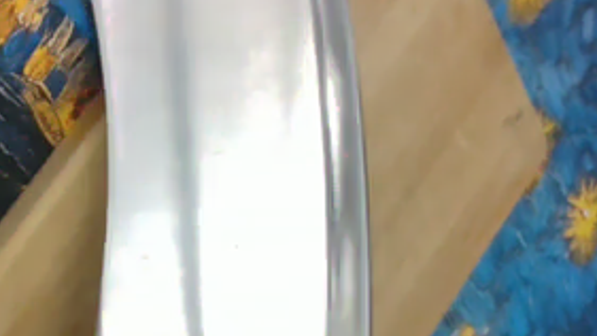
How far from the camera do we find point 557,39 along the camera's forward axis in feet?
1.76

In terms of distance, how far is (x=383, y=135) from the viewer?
0.42 metres

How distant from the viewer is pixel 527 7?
1.665 ft

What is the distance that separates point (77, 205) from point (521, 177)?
270 mm

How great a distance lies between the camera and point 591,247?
2.061 feet

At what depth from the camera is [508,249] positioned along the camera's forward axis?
0.55 m

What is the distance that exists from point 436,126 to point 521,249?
0.494 ft

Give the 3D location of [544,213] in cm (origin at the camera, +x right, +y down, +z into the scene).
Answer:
(13.8, 2.7, 57.4)

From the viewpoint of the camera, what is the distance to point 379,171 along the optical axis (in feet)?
1.39

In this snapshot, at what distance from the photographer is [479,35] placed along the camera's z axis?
17.85 inches

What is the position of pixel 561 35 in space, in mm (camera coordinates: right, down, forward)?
(136, -68, 538)

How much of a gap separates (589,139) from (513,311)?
0.355ft

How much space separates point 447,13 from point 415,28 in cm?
2.2

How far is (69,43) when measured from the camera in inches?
12.21

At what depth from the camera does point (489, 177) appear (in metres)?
0.49

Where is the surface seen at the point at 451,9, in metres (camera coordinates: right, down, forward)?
(0.064, -0.067, 0.434)
